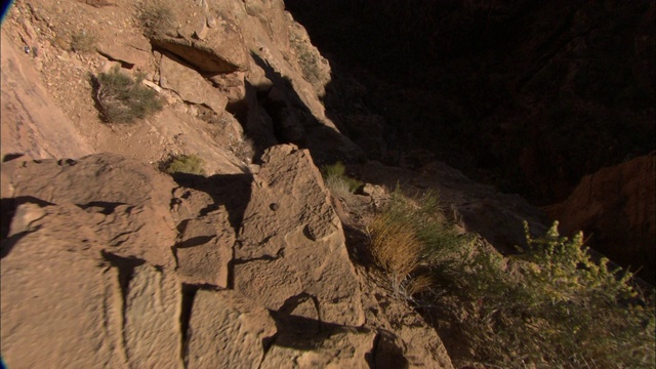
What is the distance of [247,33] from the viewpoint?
38.5ft

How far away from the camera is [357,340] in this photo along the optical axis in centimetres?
241

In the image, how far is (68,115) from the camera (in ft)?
16.2

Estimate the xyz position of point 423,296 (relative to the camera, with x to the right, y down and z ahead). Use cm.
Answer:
(75, 88, 357)

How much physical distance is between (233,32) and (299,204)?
5306 mm

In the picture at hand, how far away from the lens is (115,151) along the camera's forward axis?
5258 mm

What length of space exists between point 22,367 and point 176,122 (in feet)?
16.1

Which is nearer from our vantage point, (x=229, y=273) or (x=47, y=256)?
(x=47, y=256)

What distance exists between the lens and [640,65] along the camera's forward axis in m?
14.5

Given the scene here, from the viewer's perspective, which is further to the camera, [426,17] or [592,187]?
[426,17]

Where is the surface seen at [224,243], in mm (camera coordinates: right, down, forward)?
(-643, 368, 2830)

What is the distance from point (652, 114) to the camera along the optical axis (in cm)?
1389

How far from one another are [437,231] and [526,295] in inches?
38.2

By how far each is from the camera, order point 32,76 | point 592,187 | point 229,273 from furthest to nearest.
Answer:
point 592,187, point 32,76, point 229,273

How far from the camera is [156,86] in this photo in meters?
6.64

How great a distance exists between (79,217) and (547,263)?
3.05 metres

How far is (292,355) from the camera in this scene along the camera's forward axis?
7.09 ft

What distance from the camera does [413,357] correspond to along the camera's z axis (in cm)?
257

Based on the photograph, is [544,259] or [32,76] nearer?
[544,259]

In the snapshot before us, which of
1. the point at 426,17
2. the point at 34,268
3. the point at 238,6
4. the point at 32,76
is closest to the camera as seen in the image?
the point at 34,268

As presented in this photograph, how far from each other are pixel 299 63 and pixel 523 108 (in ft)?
27.4

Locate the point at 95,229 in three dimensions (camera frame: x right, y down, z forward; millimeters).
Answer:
(-1269, 244, 2480)

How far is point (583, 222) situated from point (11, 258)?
8.92m
